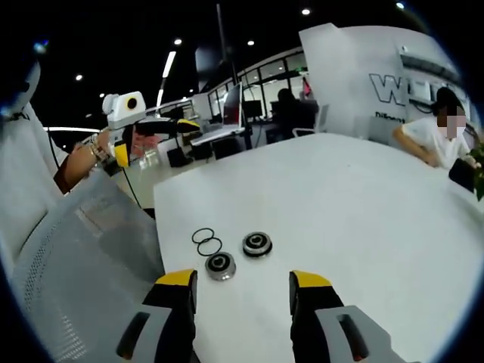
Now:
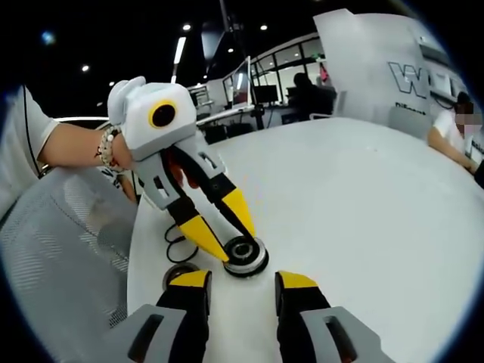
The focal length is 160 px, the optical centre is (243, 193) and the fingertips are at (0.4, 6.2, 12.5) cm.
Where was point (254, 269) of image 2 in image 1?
[264, 251]
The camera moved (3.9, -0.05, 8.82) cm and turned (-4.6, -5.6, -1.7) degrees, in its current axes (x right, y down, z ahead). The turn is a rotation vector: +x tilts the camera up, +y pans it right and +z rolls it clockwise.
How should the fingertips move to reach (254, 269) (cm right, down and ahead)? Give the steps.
In image 1: (264, 251)
Lens distortion: too large to triangulate
Estimated depth ≈ 12.5 cm
Right of the camera ≈ 0.9 cm
Down from the camera ≈ 6.5 cm
Offset = (right, down, depth) - fingertips = (0.9, 6.5, 12.5) - (0.4, 6.2, 12.5) = (0.5, 0.3, 0.0) cm
Would closing now pinch that exact spot? yes
